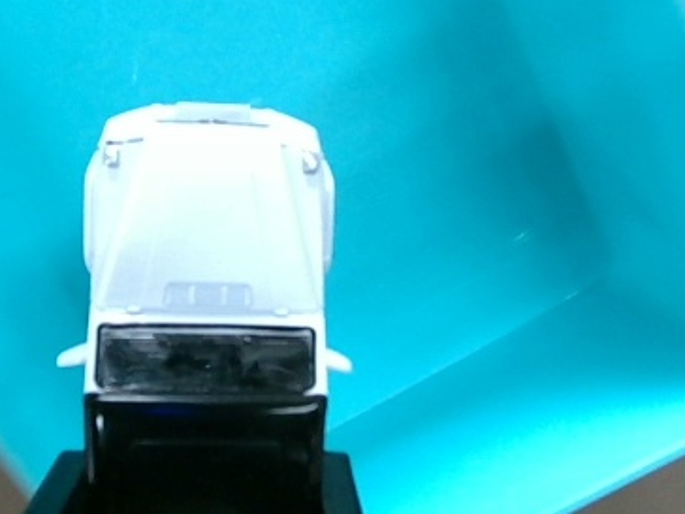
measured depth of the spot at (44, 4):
265 millimeters.
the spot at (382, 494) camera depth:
309 millimeters.
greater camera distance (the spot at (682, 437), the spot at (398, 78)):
The spot at (398, 78).
